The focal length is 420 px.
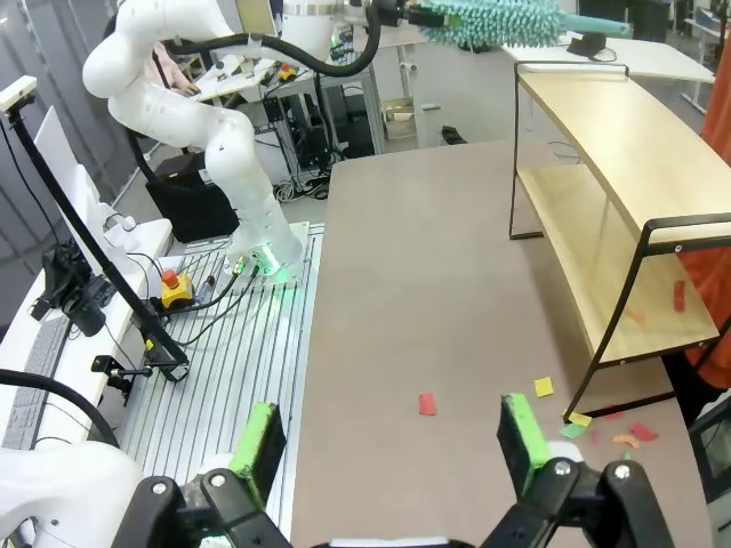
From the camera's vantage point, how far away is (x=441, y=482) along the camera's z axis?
1.669 ft

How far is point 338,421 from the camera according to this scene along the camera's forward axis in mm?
621

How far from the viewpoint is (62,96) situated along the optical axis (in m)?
1.902

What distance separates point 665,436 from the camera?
0.430m

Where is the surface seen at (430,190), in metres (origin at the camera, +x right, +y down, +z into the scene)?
(0.177, -0.219, 0.931)

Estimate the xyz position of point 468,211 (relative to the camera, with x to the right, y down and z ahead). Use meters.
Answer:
(0.242, -0.154, 0.842)

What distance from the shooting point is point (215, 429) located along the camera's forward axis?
2.668 ft

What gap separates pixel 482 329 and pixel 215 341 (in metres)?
0.648

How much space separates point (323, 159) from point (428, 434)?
7.532 feet

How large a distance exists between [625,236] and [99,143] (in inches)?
114.21

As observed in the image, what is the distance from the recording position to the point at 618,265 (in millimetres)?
457

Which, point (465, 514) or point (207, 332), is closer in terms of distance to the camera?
point (465, 514)

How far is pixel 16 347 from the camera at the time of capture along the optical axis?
3.162ft

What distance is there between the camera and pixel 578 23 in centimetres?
54.9

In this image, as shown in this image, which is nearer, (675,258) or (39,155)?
(675,258)

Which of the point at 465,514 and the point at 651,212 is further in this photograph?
the point at 465,514

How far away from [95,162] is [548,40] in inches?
105.28
